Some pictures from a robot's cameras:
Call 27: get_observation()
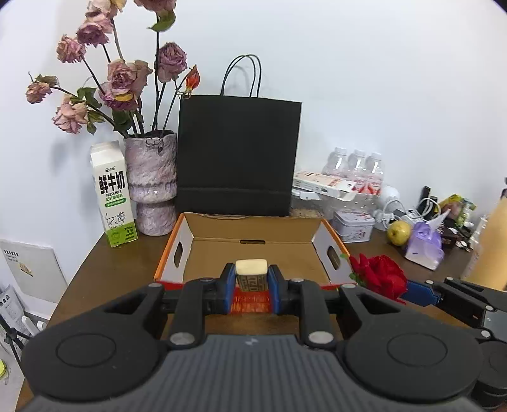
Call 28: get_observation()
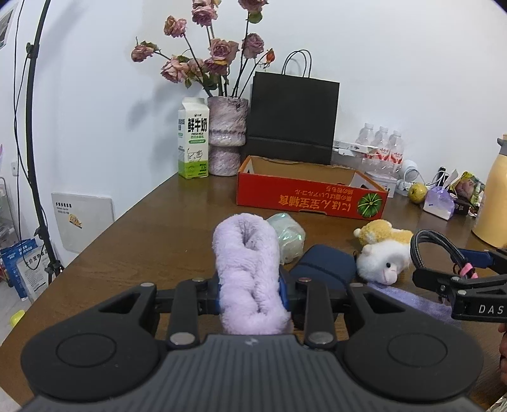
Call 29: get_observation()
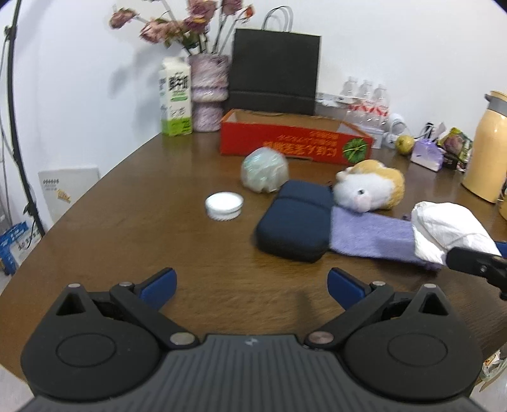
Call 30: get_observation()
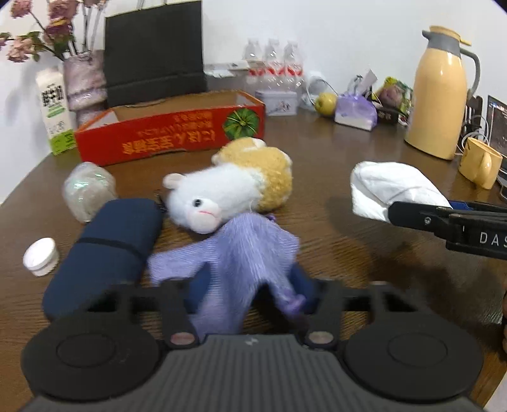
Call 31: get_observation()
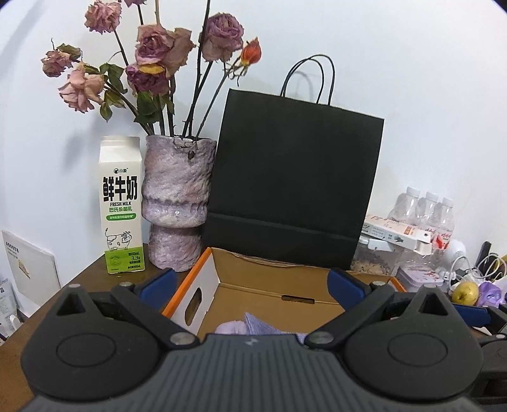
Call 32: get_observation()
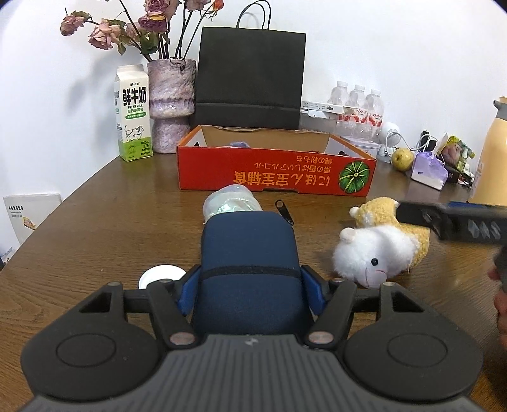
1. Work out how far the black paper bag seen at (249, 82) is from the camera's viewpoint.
About 50.7 centimeters
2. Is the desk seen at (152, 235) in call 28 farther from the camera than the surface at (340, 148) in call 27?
No
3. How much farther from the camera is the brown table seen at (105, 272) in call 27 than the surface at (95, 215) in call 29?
14.1 centimeters
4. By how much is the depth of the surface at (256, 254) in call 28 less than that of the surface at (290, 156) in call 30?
23.2 centimeters
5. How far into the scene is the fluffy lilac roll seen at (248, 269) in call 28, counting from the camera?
About 12.0 centimeters
